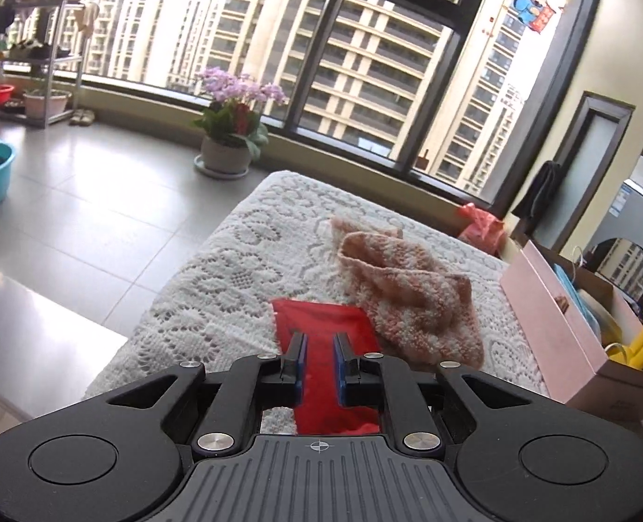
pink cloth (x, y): x=406, y=303
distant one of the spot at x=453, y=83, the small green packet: Not in the image
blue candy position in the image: Blue candy not visible
